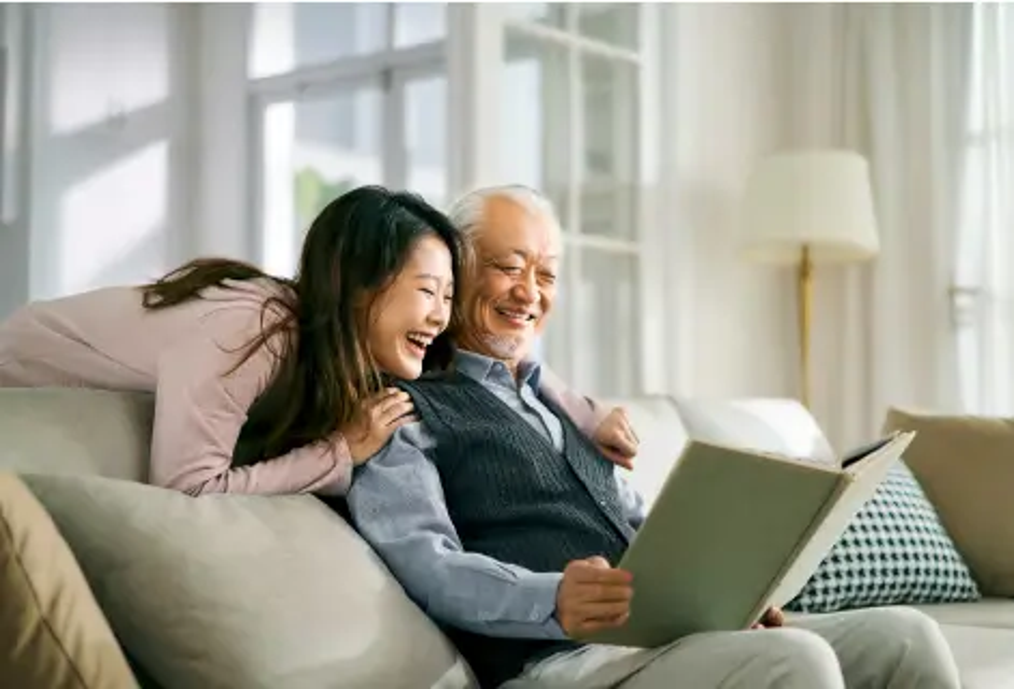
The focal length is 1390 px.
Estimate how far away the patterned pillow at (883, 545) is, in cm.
251.2
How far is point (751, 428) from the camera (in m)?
2.875
